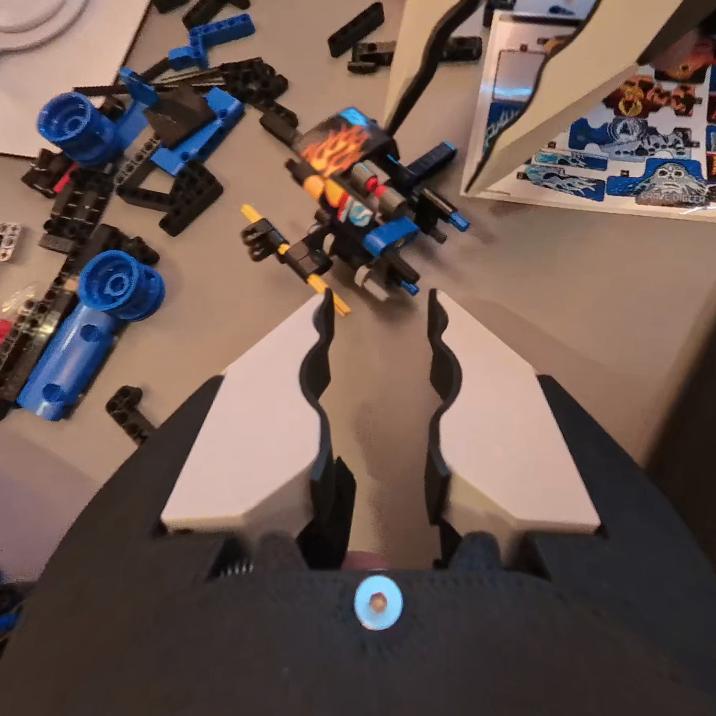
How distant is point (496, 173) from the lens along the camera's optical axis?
0.463ft

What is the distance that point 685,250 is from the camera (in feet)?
0.527

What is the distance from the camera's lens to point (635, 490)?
0.066 m

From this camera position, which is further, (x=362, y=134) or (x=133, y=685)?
(x=362, y=134)

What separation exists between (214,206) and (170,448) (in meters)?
0.171

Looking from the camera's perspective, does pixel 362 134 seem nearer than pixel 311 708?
No

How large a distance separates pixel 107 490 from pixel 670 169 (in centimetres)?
24.2

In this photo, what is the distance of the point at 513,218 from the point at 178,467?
0.174 meters

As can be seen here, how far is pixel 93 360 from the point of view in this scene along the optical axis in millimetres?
199

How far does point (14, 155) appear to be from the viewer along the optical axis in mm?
243

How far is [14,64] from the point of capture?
0.254m

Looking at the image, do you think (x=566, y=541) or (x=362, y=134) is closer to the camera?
(x=566, y=541)

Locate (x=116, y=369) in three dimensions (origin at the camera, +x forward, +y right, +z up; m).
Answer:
(0.203, -0.120, -0.004)

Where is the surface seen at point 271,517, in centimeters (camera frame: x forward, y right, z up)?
(6.8, -1.4, -2.7)

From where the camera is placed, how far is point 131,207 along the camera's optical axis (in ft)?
0.723

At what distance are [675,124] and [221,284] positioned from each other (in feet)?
0.782

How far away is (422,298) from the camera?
18.0cm

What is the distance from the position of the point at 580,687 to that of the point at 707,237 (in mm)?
198

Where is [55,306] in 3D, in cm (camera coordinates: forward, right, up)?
(20.8, -15.4, 2.8)

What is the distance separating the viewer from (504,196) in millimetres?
181

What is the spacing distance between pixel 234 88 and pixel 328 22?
0.071 metres
